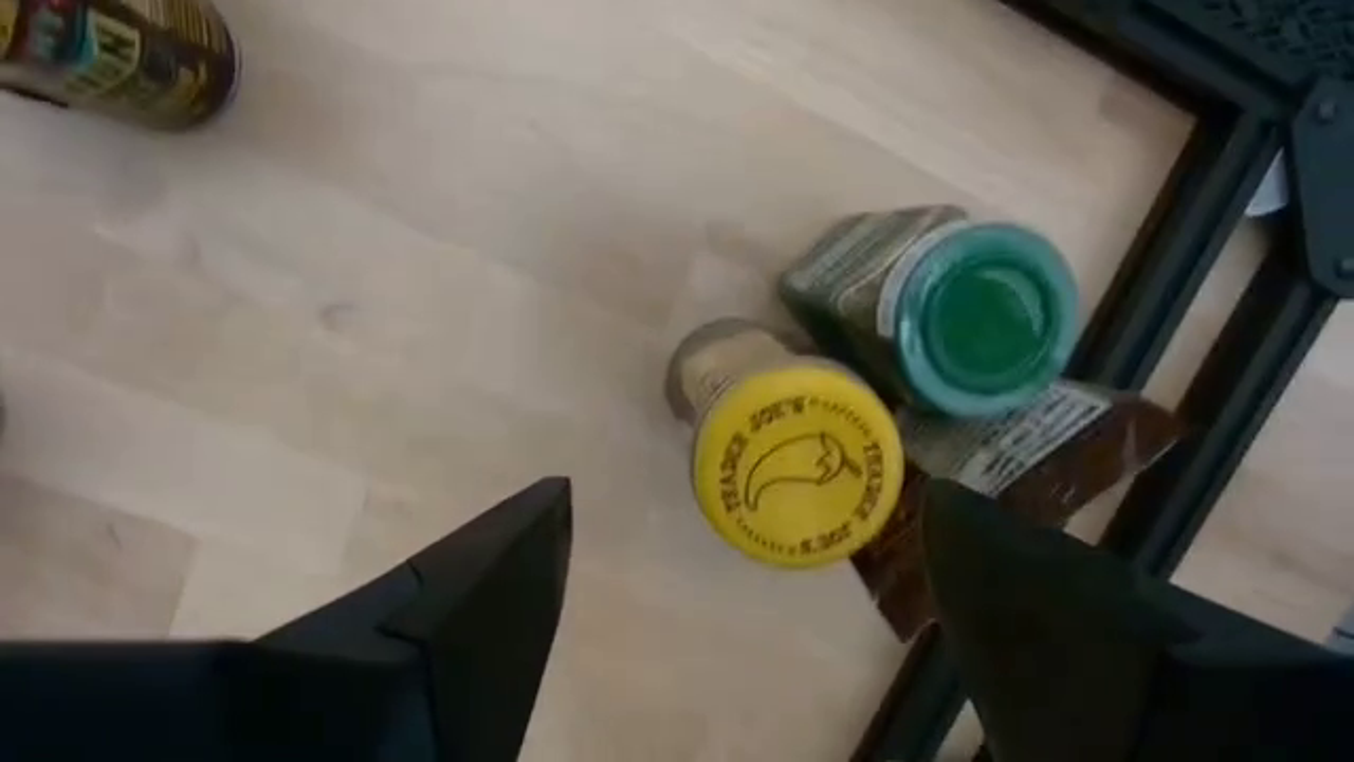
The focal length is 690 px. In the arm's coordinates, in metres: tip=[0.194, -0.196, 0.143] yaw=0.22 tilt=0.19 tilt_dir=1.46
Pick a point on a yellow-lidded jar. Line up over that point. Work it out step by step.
Yellow-lidded jar: pixel (796, 462)
Going straight down, the gripper lands at: (716, 432)
Offset right in the picture ≈ 0.018 m
Offset up in the picture ≈ -0.006 m
Picture right, in the arm's axes = (cos(yaw), sin(yaw)) = (cos(0.22), sin(0.22)) = (0.976, 0.218)
Picture up, in the arm's axes = (-sin(yaw), cos(yaw)) = (-0.218, 0.976)
Move = offset right × picture right + offset up × picture up = 0.018 × (0.976, 0.218) + (-0.006) × (-0.218, 0.976) = (0.019, -0.002) m
Goal = tip + move = (0.194, -0.196) + (0.019, -0.002) = (0.213, -0.198) m
Distance to move = √(0.019² + (-0.002)²) = 0.019 m
Lined up already (within 0.02 m)? 0.019 < 0.02, so yes
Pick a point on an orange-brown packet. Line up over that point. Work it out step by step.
Orange-brown packet: pixel (1037, 439)
Going straight down, the gripper lands at: (716, 432)
Offset right in the picture ≈ 0.080 m
Offset up in the picture ≈ -0.005 m
Picture right, in the arm's axes = (cos(yaw), sin(yaw)) = (cos(0.22), sin(0.22)) = (0.976, 0.218)
Picture up, in the arm's axes = (-sin(yaw), cos(yaw)) = (-0.218, 0.976)
Move = offset right × picture right + offset up × picture up = 0.080 × (0.976, 0.218) + (-0.005) × (-0.218, 0.976) = (0.079, 0.013) m
Goal = tip + move = (0.194, -0.196) + (0.079, 0.013) = (0.273, -0.183) m
Distance to move = √(0.079² + 0.013²) = 0.080 m
Lined up already (within 0.02 m)? 0.080 ≥ 0.02, so no
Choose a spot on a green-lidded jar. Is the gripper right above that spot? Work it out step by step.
Green-lidded jar: pixel (978, 318)
Going straight down, the gripper lands at: (716, 432)
Offset right in the picture ≈ 0.060 m
Offset up in the picture ≈ 0.026 m
Picture right, in the arm's axes = (cos(yaw), sin(yaw)) = (cos(0.22), sin(0.22)) = (0.976, 0.218)
Picture up, in the arm's axes = (-sin(yaw), cos(yaw)) = (-0.218, 0.976)
Move = offset right × picture right + offset up × picture up = 0.060 × (0.976, 0.218) + 0.026 × (-0.218, 0.976) = (0.053, 0.038) m
Goal = tip + move = (0.194, -0.196) + (0.053, 0.038) = (0.247, -0.158) m
Distance to move = √(0.053² + 0.038²) = 0.065 m
Lined up (within 0.02 m)? 0.065 ≥ 0.02, so no
